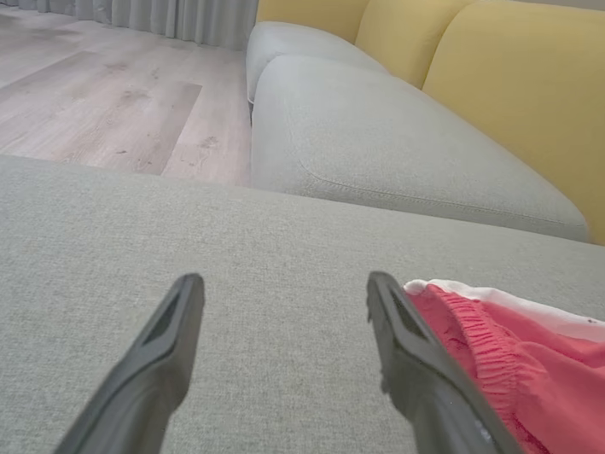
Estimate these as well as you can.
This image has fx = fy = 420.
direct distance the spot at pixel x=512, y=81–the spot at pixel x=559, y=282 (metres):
0.885
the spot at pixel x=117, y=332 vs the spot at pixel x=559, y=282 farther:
spot at pixel x=559, y=282
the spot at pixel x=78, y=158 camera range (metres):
1.219
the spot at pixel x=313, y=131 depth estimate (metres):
0.768
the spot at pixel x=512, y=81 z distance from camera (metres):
1.109
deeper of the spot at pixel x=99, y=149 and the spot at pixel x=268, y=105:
spot at pixel x=99, y=149
